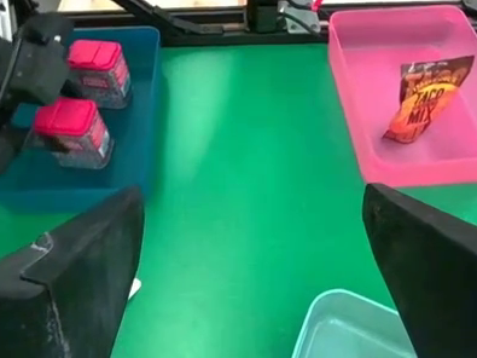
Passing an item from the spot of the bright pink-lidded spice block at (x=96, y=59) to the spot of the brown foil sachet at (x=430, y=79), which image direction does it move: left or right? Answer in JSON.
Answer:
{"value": "right"}
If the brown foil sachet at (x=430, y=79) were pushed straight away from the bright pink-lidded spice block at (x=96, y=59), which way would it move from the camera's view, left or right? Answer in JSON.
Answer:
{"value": "right"}
